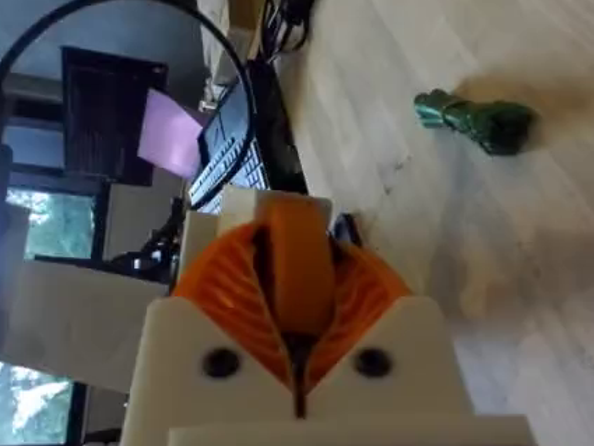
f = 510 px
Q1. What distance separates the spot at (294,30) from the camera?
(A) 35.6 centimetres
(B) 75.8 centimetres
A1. B

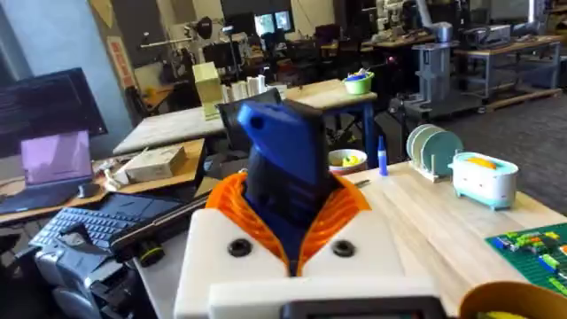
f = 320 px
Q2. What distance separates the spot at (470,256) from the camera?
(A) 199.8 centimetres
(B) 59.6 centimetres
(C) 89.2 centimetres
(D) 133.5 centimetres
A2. B

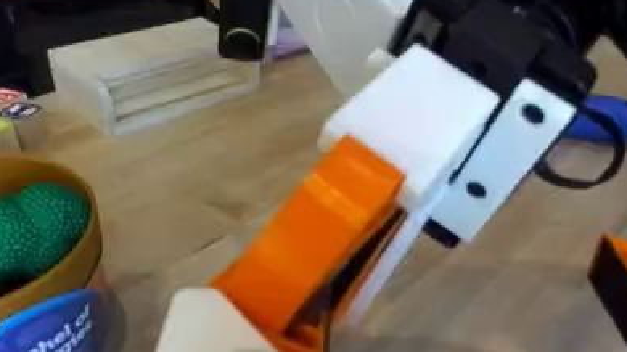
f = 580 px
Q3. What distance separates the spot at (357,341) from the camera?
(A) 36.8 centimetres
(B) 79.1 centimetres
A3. A

